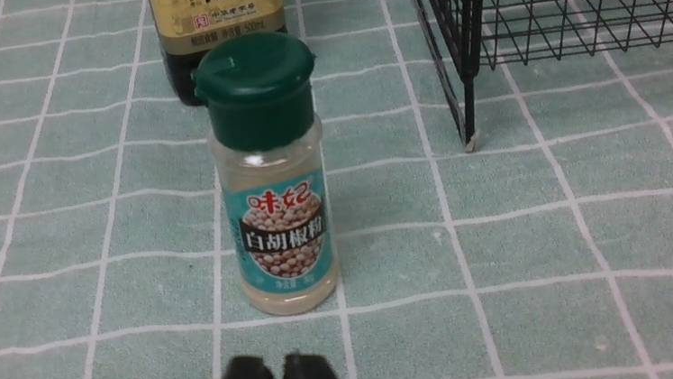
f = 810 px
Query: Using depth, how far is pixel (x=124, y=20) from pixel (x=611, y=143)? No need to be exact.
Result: around 29 cm
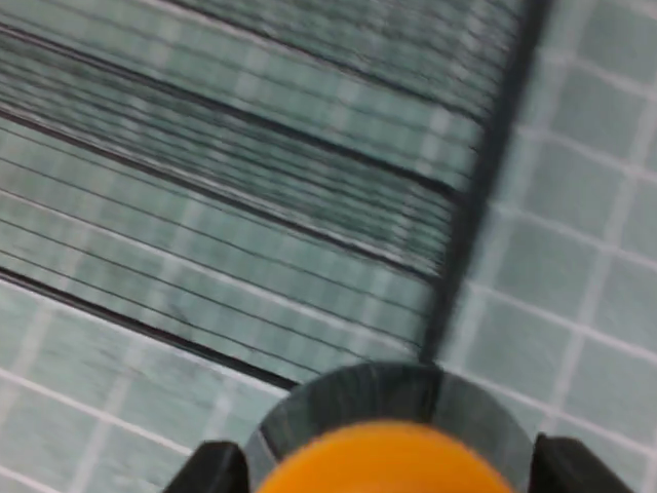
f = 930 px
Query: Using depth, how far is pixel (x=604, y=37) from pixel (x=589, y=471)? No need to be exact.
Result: around 39 cm
